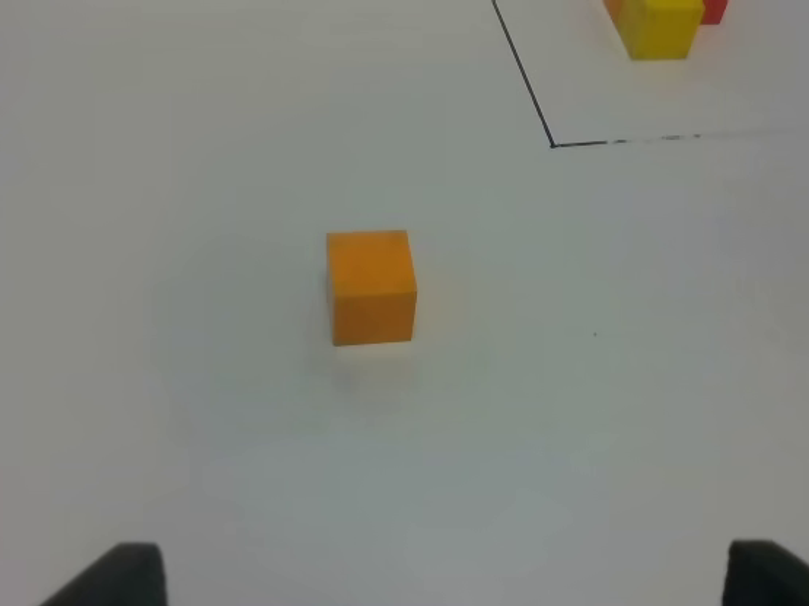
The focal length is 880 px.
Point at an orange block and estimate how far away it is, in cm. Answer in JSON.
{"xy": [370, 284], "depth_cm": 41.0}
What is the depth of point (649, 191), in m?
0.521
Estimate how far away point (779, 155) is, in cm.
54.7
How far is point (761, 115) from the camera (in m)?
0.569
